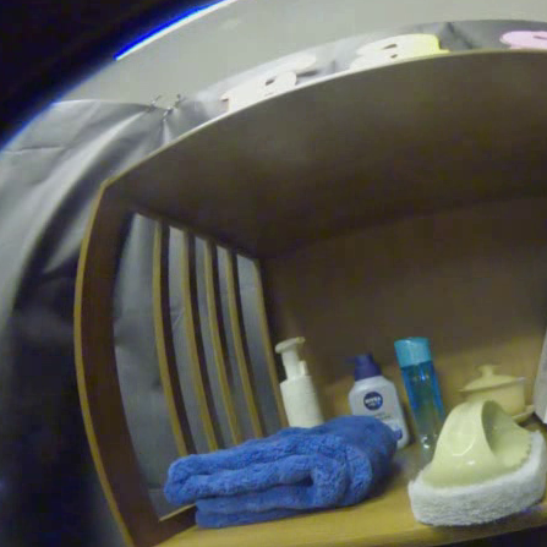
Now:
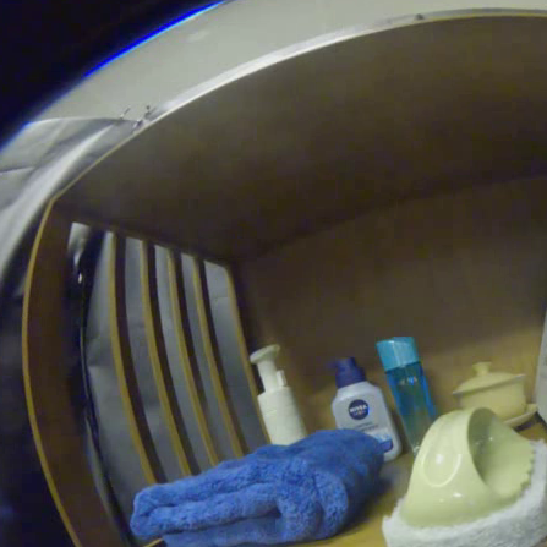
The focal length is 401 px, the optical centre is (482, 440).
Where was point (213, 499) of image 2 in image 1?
[251, 468]
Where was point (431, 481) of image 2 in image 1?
[452, 451]
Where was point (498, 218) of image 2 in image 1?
[511, 233]
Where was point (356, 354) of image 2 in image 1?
[374, 350]
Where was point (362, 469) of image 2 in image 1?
[382, 450]
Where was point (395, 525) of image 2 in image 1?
[420, 486]
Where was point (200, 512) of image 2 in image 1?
[237, 478]
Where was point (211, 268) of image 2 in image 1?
[242, 262]
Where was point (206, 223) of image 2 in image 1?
[243, 220]
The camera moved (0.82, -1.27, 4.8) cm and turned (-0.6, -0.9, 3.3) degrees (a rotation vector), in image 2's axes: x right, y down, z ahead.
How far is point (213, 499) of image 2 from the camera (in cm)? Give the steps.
Match in image 1: (251, 468)
Lens distortion: too large to triangulate
Depth by eye ≈ 20.8 cm
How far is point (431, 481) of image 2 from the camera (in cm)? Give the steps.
Match in image 1: (452, 451)
Lens distortion: too large to triangulate
Depth by eye ≈ 15.5 cm
